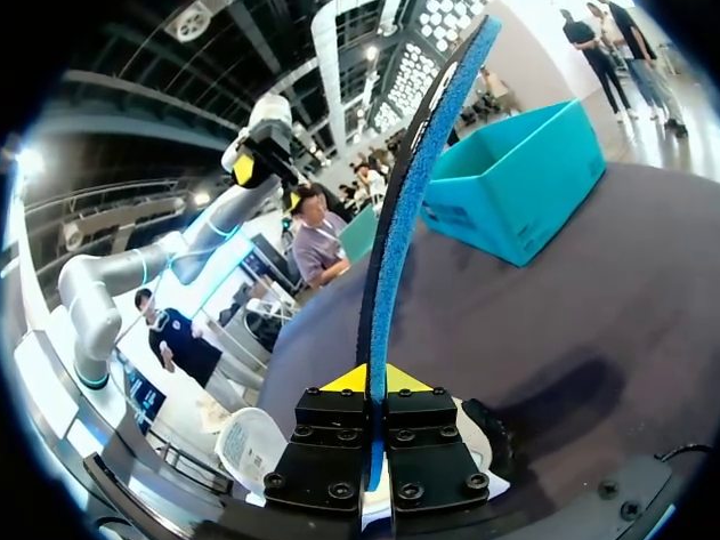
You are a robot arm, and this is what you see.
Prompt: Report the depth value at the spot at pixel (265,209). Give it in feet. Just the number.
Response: 18.4

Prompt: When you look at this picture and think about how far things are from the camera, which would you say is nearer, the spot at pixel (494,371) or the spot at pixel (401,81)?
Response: spot at pixel (494,371)

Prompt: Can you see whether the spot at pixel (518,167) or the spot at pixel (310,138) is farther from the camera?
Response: spot at pixel (310,138)

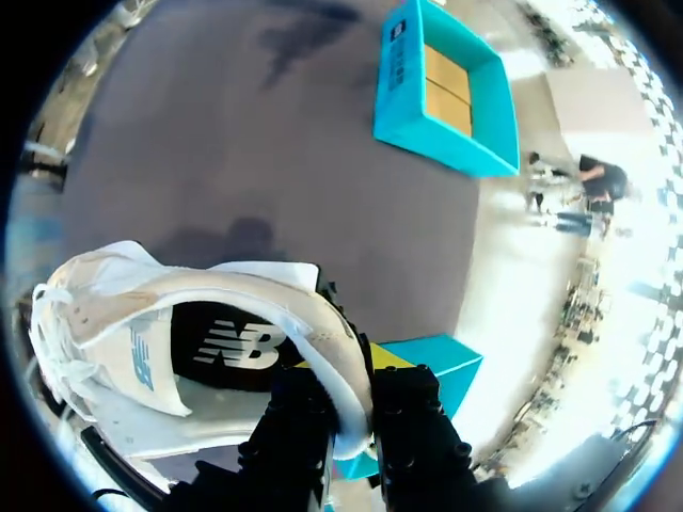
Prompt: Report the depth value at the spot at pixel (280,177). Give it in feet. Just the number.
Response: 1.0

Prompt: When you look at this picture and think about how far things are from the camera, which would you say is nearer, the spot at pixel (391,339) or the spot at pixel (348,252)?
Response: spot at pixel (348,252)

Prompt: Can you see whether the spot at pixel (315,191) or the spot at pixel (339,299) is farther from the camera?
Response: spot at pixel (339,299)

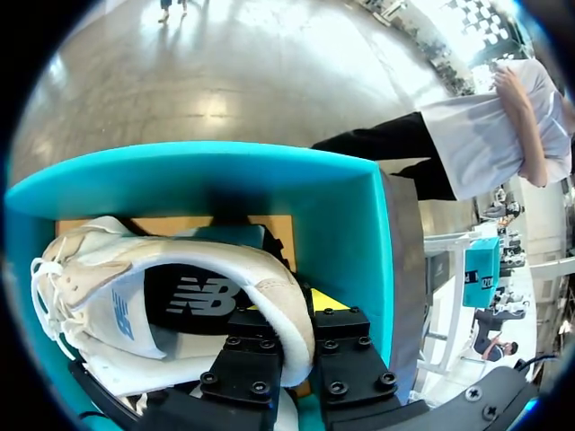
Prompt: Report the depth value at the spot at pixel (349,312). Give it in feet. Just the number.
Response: 0.3

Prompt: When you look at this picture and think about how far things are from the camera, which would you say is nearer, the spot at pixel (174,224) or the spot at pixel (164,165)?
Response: spot at pixel (164,165)

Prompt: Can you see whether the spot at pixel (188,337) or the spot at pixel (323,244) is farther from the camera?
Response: spot at pixel (323,244)

